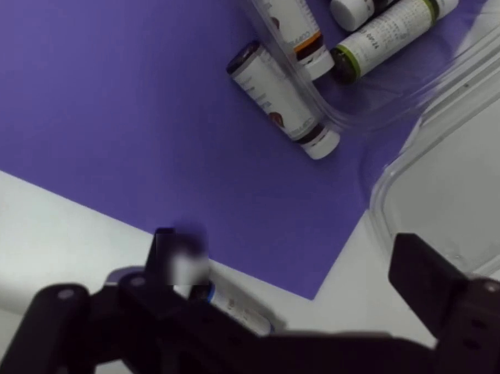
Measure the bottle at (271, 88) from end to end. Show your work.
Actual span ≈ 8.0 cm
Edge pixels: (239, 53), (331, 151)
Apparent span = √((331 - 239)² + (151 - 53)²) = 134 px
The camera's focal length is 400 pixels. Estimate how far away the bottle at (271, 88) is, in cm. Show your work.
Distance from the camera = focal length × actual span / apparent span = 400 × 8.0 / 134 = 23.9 cm
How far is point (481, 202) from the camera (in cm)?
29.7
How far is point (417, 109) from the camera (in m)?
0.268
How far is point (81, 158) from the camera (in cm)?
24.0
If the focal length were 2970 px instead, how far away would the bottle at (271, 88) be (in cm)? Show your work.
Distance from the camera = focal length × actual span / apparent span = 2970 × 8.0 / 134 = 177.3 cm
